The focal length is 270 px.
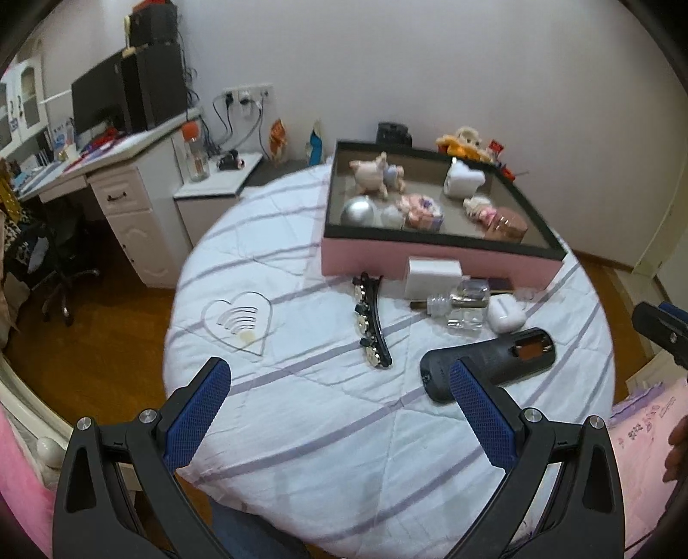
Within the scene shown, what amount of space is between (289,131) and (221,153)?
0.361 meters

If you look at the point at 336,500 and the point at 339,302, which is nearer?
the point at 336,500

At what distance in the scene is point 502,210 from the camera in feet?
0.859

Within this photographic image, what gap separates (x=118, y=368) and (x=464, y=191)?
135.6 cm

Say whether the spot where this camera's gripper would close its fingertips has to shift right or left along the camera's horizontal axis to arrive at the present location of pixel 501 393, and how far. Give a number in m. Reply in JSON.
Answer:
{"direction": "right", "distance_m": 0.058}

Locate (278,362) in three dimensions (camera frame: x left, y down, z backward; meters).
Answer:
(0.044, 0.060, -0.192)

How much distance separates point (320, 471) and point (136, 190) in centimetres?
100.7

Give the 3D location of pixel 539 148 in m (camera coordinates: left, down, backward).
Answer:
(-1.077, -0.720, -0.962)

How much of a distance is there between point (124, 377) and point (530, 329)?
4.281 feet

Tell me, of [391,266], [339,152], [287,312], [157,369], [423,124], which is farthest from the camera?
[423,124]

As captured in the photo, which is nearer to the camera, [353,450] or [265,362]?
[353,450]

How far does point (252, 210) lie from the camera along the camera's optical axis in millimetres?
326

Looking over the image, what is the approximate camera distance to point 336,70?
33.34 inches

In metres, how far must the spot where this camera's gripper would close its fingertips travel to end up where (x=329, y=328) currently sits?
0.085

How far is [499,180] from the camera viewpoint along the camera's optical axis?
35.9 cm

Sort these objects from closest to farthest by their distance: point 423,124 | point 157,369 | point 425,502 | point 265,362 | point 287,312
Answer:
1. point 425,502
2. point 265,362
3. point 287,312
4. point 157,369
5. point 423,124

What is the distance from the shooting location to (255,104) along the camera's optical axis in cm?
94.7

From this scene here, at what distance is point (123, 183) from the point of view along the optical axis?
0.666 meters

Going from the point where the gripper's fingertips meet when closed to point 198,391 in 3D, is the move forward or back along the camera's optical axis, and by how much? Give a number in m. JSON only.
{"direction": "back", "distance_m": 0.053}

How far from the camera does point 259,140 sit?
1090 millimetres

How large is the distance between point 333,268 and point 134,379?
1096 millimetres

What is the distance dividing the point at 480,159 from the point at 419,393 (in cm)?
103.0

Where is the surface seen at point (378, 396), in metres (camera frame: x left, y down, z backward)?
(-0.030, 0.082, -0.178)

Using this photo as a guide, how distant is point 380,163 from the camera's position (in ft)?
1.085

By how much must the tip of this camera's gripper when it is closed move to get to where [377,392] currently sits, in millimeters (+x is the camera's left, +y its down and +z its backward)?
(-29, 45, -49)

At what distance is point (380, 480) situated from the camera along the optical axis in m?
0.136

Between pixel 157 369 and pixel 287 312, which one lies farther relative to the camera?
pixel 157 369
